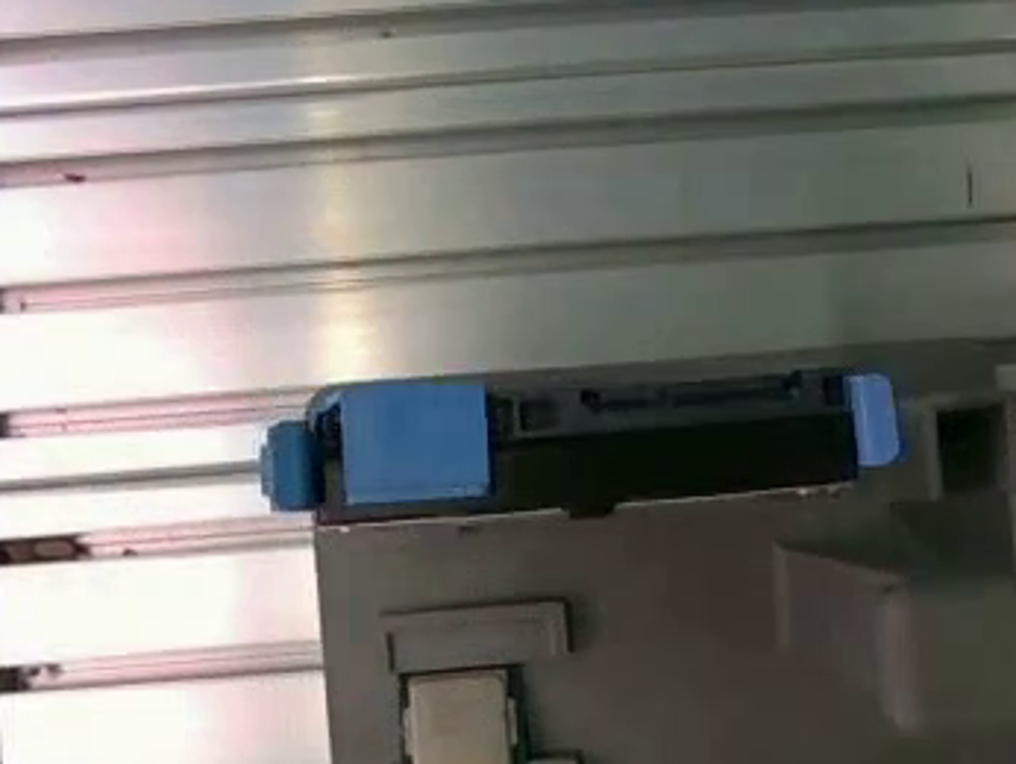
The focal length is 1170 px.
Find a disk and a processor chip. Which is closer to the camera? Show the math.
Disk: at (650, 439), depth ~ 21.6 cm
Processor chip: at (462, 727), depth ~ 34.9 cm
Compare the depths: 21.6 < 34.9
Closer to the camera: disk
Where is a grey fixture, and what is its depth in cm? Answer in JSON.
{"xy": [709, 586], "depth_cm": 36.3}
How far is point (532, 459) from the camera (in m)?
0.215
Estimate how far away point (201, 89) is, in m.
0.375
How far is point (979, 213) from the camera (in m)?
0.378
